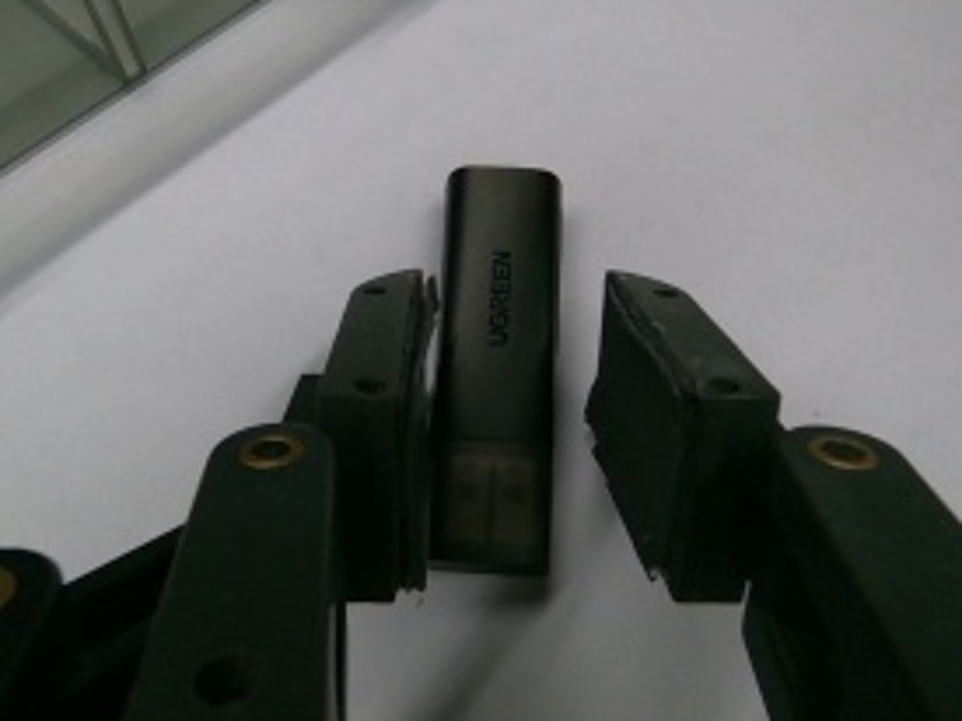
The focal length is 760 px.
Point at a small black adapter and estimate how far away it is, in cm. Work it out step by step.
Pixel: (501, 351)
Edges: (489, 571), (504, 169)
Span in the image = √((504 - 489)² + (571 - 169)²) = 402 px
Real span ≈ 5.6 cm
Distance = focal length × real span / span in the image = 760 × 5.6 / 402 = 10.6 cm
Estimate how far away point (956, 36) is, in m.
0.150
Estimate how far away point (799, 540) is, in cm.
6.1
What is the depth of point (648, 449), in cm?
7.8
